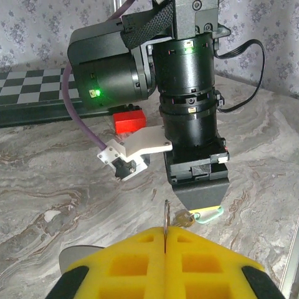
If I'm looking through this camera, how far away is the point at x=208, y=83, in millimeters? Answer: about 211 mm
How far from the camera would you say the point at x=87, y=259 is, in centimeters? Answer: about 6.9 cm
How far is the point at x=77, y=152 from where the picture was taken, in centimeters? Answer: about 44.2 cm
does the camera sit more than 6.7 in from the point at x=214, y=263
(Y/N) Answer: N
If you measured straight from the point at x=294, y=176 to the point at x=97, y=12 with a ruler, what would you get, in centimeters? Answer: about 78.0 cm
